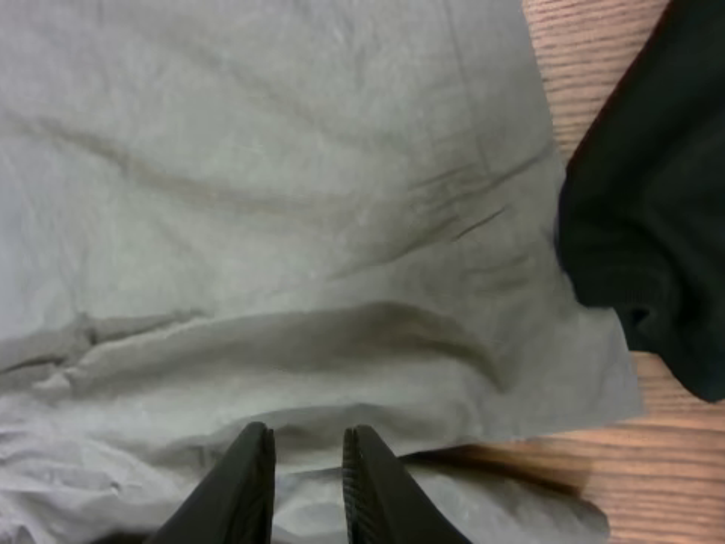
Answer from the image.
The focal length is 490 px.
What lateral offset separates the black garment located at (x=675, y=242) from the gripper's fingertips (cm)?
14.5 centimeters right.
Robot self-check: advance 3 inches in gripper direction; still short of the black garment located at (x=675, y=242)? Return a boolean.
True
